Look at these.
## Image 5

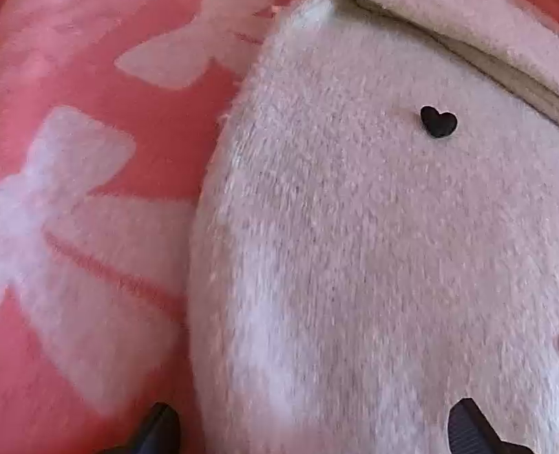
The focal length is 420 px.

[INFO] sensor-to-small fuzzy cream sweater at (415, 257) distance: 15.9 centimeters
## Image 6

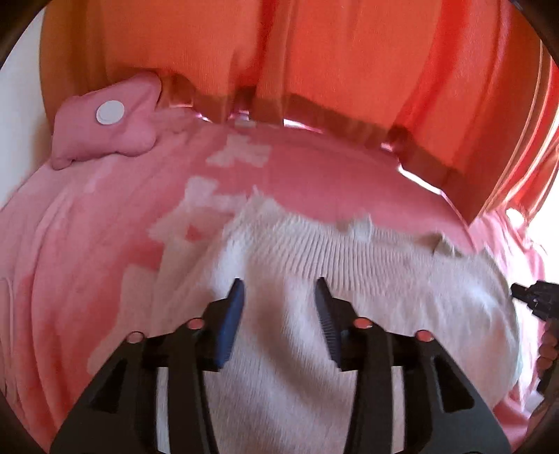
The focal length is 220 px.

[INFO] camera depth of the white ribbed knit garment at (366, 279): 19.1 centimeters
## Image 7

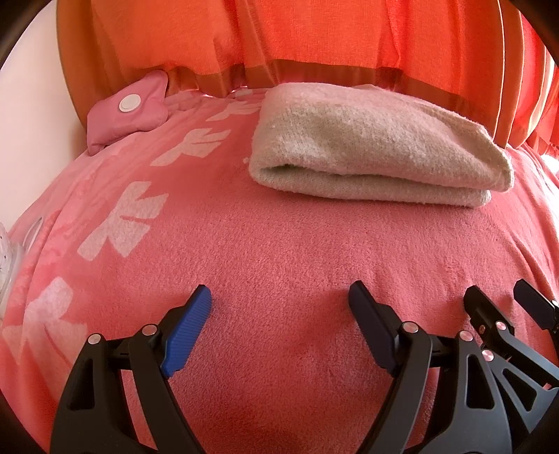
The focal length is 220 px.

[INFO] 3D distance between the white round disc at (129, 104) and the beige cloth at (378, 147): 49.6 centimeters
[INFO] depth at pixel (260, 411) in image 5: 10.8 centimeters
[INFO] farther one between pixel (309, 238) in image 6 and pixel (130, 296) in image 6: Pixel (309, 238) in image 6
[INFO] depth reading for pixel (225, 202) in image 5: 14.3 centimeters
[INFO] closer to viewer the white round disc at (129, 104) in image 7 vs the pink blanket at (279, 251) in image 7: The pink blanket
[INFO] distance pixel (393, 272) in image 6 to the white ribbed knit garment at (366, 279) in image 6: 4.0 centimeters
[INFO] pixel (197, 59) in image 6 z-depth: 24.7 centimeters
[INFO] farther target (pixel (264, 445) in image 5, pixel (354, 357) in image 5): Pixel (354, 357) in image 5
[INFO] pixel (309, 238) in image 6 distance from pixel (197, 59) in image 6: 33.1 centimeters
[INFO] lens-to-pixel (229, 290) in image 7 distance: 11.5 centimeters
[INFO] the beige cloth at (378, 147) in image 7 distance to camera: 11.7 centimeters
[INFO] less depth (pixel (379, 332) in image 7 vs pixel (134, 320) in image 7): Pixel (379, 332) in image 7
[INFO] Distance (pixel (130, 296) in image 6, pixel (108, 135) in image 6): 27.6 centimeters
